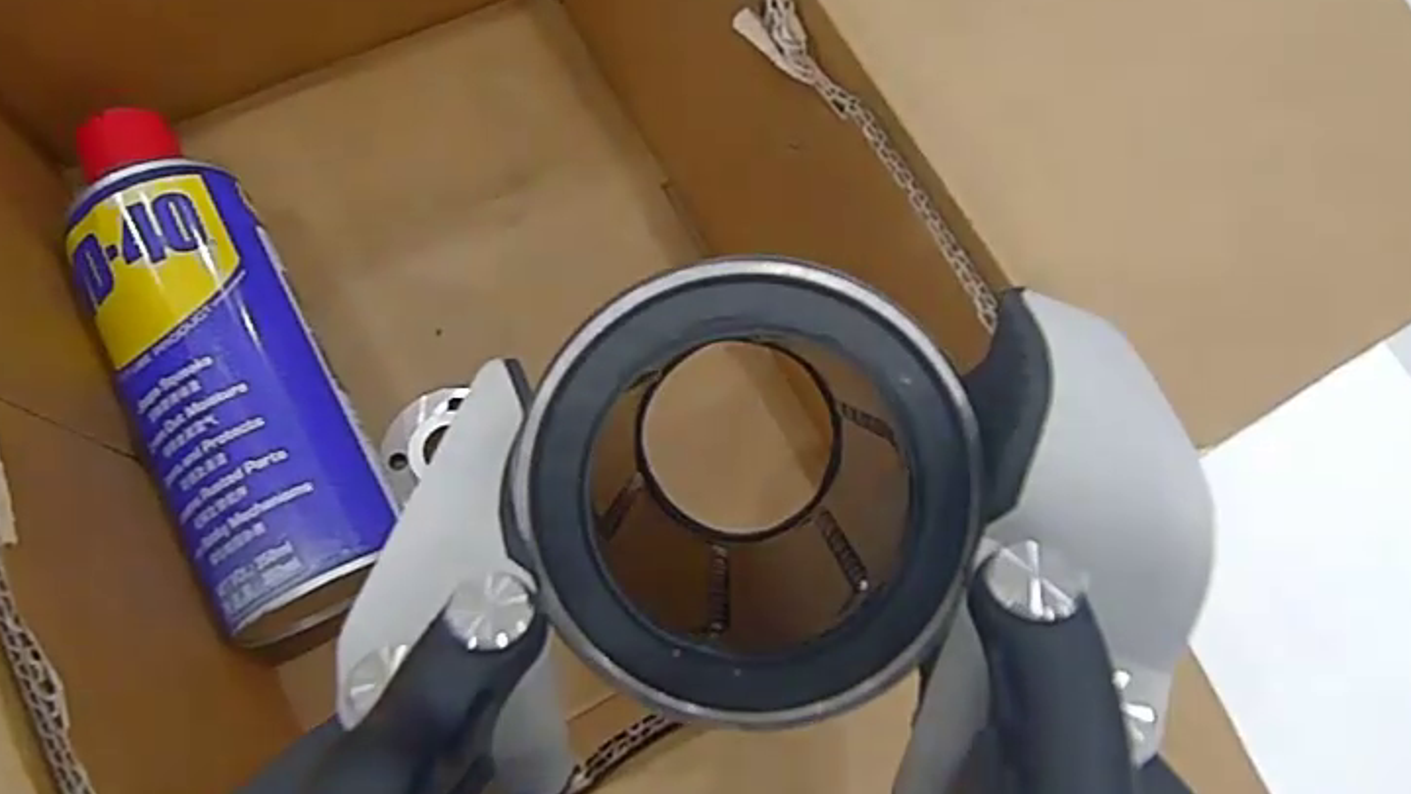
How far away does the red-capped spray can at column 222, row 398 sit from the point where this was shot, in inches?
About 11 inches
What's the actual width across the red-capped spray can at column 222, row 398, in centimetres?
About 6 centimetres
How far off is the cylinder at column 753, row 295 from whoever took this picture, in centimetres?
About 10 centimetres
